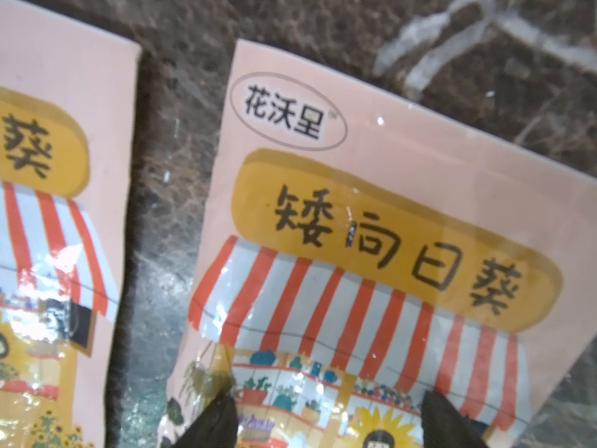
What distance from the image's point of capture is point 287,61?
0.243 ft

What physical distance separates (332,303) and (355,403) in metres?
0.03

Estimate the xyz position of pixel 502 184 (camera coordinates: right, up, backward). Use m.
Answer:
(0.051, 0.009, -0.072)

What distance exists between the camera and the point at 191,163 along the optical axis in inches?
3.35

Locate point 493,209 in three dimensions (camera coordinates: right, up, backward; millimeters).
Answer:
(50, 3, -73)

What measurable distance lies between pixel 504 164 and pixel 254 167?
6.2 cm

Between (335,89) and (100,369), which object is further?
(100,369)

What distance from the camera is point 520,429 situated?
0.09 m

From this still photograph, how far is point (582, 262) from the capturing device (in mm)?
73

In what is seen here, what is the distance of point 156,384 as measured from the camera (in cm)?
10.5

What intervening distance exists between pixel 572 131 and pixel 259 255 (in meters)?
0.08

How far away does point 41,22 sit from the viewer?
0.261 ft

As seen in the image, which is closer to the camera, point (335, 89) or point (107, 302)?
point (335, 89)

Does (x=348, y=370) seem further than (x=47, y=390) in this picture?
No

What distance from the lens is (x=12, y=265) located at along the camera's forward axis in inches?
3.82

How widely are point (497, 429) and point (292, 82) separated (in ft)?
0.36

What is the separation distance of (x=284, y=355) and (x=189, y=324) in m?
0.03

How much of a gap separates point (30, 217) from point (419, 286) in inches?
4.32

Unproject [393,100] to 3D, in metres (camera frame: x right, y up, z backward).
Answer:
(0.023, 0.028, -0.072)

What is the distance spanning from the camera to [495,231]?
7.4cm

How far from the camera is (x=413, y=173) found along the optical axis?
0.07m
